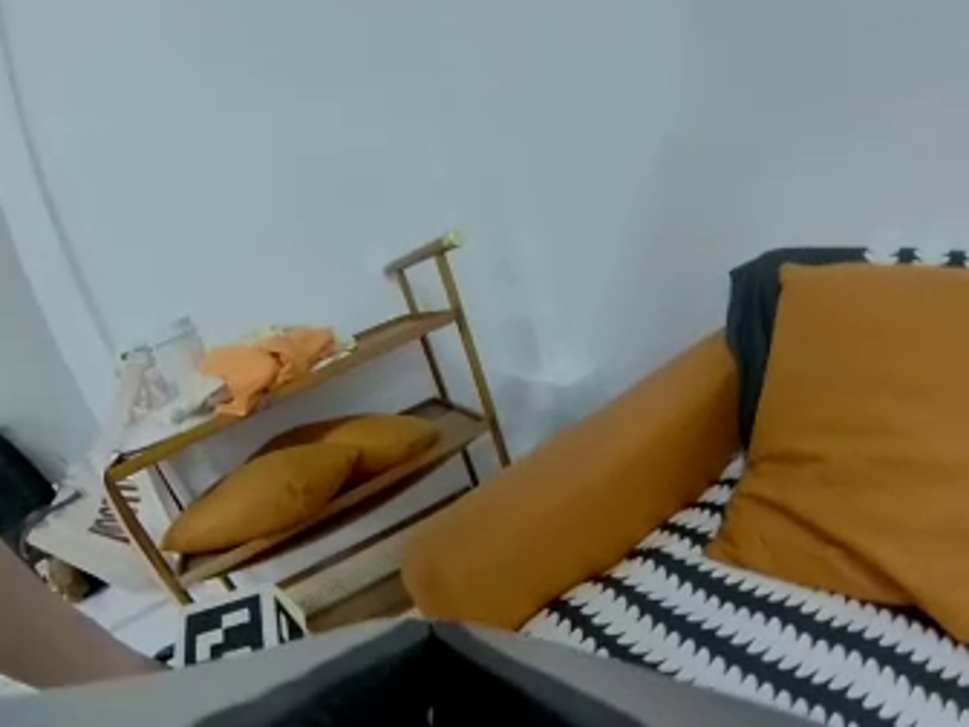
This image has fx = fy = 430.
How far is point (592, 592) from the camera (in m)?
0.461
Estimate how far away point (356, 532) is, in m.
1.138
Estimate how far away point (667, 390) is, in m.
0.555
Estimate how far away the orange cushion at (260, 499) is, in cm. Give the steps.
Actual size ≈ 12.4 cm
Endpoints: (243, 465), (277, 533)
Size in pixels = √((277 - 243)² + (533 - 465)²) = 76 px
Depth = focal length × actual size / size in pixels = 430 × 12.4 / 76 = 70.2 cm
